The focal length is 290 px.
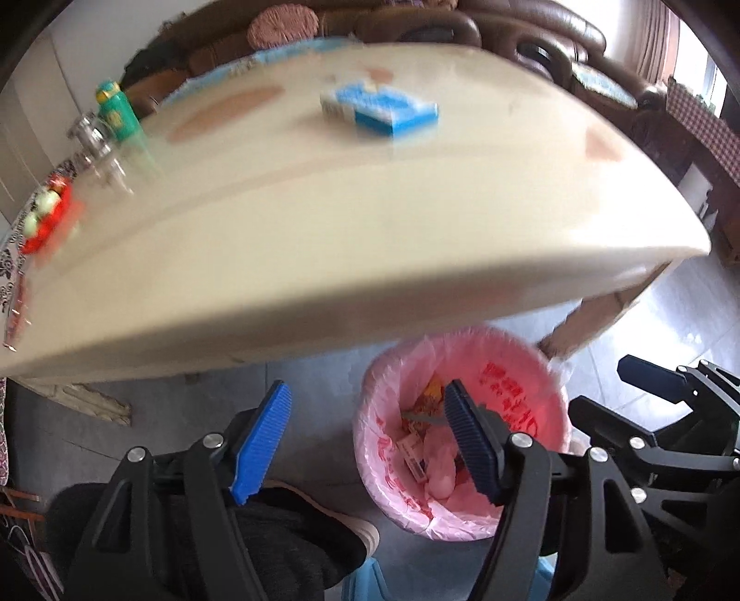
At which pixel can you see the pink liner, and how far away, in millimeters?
(463, 509), 290 millimeters

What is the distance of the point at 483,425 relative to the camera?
7.5 cm

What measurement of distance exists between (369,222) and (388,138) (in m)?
0.110

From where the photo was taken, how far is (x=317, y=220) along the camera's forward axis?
0.168 m

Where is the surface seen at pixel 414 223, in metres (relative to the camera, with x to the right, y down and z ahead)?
(0.028, -0.052, 0.160)

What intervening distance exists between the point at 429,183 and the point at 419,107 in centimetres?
10.0

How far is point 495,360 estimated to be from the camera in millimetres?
357

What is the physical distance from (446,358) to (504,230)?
0.239m

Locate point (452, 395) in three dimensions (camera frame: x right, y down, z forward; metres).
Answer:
(0.031, 0.030, 0.097)

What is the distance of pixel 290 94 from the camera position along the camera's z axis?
31.1 centimetres

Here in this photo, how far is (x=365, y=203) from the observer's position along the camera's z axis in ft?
0.563

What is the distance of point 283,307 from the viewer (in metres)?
0.146

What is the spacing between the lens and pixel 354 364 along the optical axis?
23.69 inches

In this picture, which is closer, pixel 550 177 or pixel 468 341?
pixel 550 177

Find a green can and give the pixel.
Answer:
(118,111)

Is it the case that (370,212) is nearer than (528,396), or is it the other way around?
(370,212)

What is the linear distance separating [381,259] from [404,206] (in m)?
0.045

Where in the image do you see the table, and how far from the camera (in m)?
[324, 241], 0.159 m

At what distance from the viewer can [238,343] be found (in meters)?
0.162

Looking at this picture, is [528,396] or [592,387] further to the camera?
[592,387]

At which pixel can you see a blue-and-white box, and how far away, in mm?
[379, 109], 205 mm
